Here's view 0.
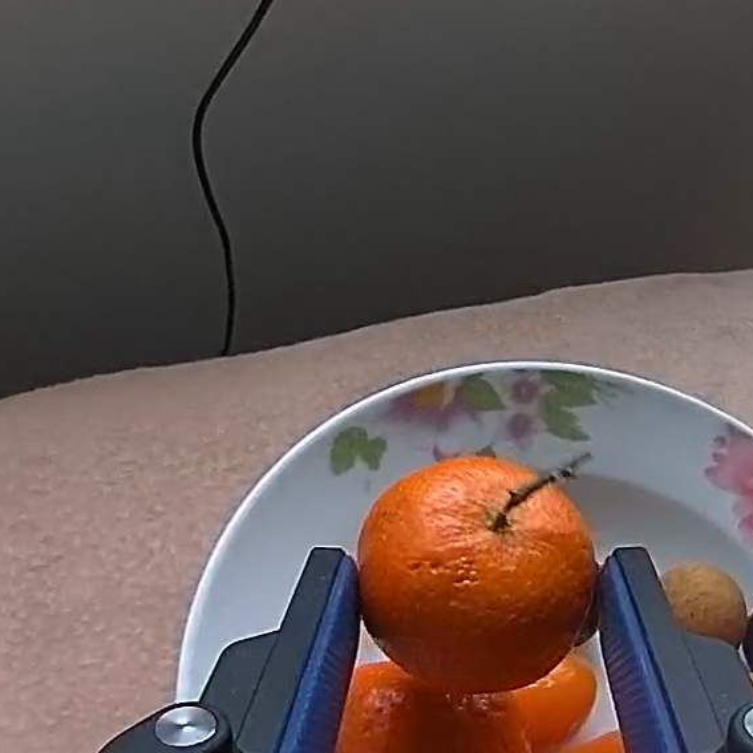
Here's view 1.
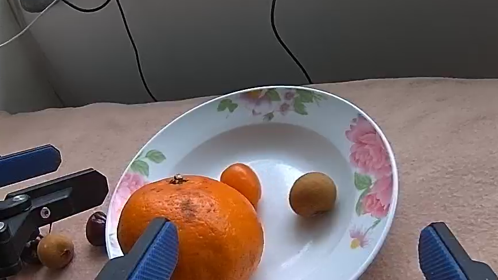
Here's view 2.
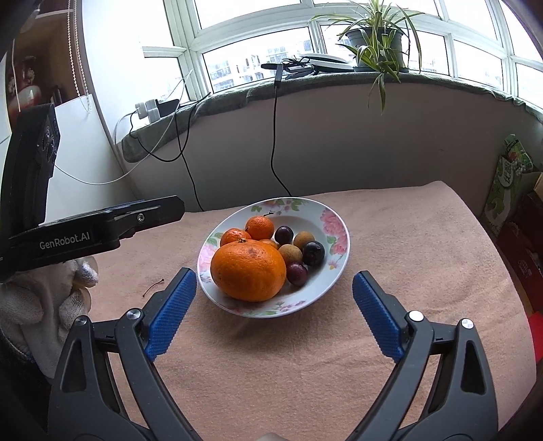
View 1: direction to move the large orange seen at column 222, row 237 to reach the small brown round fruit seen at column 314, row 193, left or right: right
